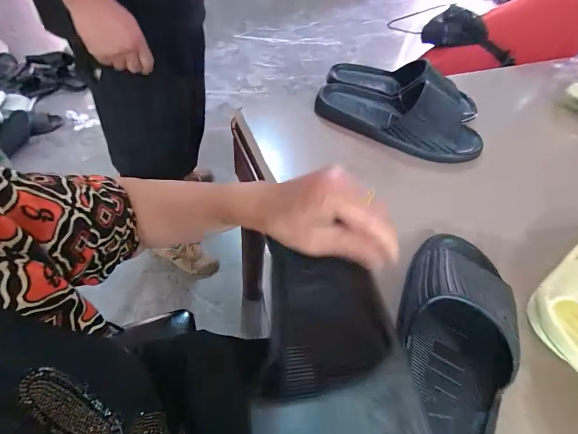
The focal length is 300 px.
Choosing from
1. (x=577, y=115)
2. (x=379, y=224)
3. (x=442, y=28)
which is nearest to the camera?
(x=379, y=224)

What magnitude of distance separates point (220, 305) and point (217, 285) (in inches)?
3.21

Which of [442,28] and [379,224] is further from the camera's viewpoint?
[442,28]

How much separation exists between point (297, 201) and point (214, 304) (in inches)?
38.58

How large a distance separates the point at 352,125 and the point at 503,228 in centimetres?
27.8

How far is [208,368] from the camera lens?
449 mm

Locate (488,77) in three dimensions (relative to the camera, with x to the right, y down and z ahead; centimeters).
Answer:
(45.4, -31.8, 68.4)

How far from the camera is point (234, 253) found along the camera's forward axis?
129.9cm

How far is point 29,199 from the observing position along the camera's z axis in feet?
0.74

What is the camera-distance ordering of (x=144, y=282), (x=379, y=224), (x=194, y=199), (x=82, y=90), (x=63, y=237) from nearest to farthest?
(x=379, y=224) < (x=63, y=237) < (x=194, y=199) < (x=144, y=282) < (x=82, y=90)

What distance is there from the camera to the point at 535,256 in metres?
0.42

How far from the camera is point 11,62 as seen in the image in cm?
170.8

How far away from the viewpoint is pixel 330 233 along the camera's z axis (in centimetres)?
22.2

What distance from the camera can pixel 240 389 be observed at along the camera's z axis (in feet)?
1.45

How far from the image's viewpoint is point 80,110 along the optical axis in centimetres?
175.5

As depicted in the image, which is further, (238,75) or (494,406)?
(238,75)

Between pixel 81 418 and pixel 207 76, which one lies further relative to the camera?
pixel 207 76

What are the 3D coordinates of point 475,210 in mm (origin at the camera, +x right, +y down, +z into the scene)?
(281, -9, 451)

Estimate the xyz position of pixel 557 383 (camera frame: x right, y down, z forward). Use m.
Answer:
(0.273, 0.169, 0.305)

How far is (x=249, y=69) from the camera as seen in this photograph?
221.0 cm

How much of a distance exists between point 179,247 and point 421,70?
3.060 feet

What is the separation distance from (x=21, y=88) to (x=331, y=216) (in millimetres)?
2303

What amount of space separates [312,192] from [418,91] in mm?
371
